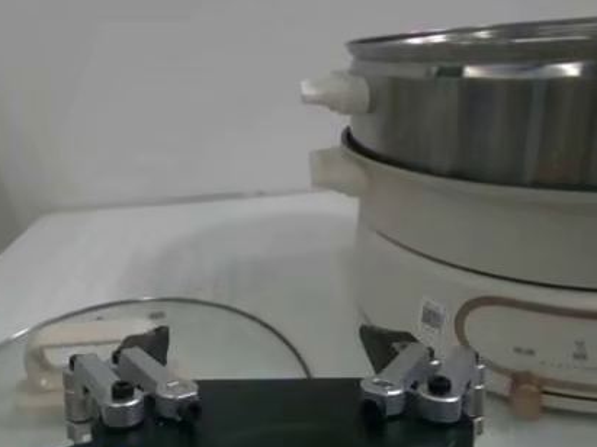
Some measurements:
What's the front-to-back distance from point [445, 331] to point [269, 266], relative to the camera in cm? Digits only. 19.6
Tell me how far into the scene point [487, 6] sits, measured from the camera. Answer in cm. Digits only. 66.4
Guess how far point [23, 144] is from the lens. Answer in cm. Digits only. 68.1
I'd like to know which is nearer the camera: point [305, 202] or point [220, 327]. point [220, 327]
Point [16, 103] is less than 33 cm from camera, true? no
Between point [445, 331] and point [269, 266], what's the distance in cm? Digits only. 23.4
